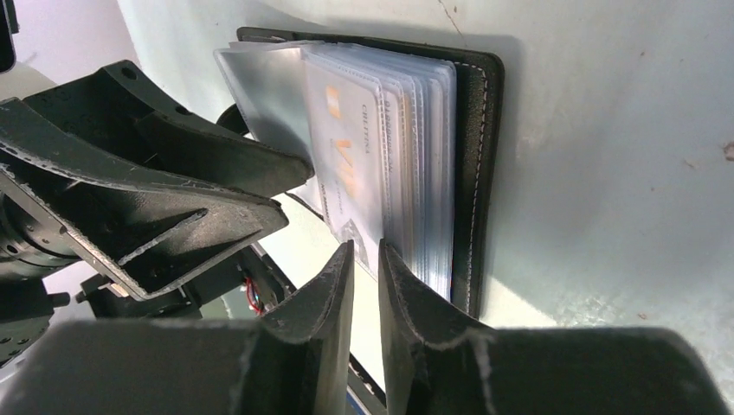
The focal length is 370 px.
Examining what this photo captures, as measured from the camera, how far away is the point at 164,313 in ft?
1.261

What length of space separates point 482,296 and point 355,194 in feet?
0.211

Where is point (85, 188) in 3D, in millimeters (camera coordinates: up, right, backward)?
(8, -128, -166)

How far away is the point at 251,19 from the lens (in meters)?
0.196

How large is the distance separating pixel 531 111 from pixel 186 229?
15.4 cm

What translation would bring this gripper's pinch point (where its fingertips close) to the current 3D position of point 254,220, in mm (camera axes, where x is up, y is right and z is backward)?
(11, -51, -20)

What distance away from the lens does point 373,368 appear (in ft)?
0.885

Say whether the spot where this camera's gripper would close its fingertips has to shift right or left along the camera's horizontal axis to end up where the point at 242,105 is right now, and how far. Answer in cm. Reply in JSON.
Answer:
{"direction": "left", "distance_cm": 6.5}

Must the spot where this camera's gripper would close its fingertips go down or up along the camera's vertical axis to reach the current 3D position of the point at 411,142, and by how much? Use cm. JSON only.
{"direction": "up", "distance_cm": 3.7}

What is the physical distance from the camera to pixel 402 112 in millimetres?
109

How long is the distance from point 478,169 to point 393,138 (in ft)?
0.090

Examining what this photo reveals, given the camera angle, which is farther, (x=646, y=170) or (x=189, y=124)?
(x=189, y=124)

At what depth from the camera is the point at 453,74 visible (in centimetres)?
10.1

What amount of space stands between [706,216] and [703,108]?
2.2cm

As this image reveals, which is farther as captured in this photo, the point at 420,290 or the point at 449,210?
the point at 449,210

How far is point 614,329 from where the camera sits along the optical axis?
33 millimetres

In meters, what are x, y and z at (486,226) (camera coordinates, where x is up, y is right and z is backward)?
(-0.006, 0.037, -0.121)

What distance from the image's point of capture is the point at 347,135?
141 millimetres

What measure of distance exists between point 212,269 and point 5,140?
292 mm

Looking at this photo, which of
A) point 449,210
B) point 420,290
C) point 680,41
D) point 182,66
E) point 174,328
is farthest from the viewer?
point 182,66

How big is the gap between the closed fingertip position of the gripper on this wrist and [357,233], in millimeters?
20

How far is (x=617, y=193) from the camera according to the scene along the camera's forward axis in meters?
0.088

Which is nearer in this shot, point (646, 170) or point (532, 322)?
point (646, 170)

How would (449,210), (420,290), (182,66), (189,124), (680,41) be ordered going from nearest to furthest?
1. (680,41)
2. (420,290)
3. (449,210)
4. (189,124)
5. (182,66)

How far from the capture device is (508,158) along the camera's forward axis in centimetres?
10.8

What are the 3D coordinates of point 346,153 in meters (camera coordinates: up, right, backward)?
(0.021, -0.009, -0.148)
